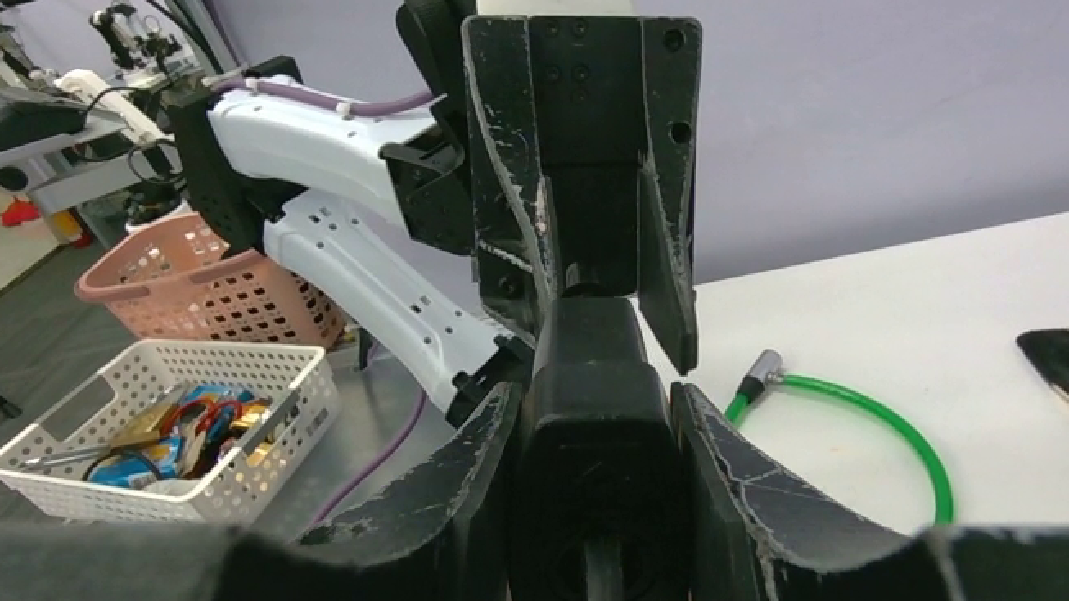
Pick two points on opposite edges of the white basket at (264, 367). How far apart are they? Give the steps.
Real span ≈ 30.7 cm
Edges: (28, 427), (321, 436)
Span in pixels = sqrt((321 - 28)^2 + (436 - 427)^2) = 293 px
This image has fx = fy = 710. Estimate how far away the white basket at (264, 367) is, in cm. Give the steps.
Depth = focal length * real span / span in pixels = 710 * 30.7 / 293 = 74.4 cm
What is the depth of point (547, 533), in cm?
10.5
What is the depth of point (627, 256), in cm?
25.7
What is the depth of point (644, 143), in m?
0.238
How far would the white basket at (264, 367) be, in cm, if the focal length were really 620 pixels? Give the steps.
Depth = focal length * real span / span in pixels = 620 * 30.7 / 293 = 65.0 cm
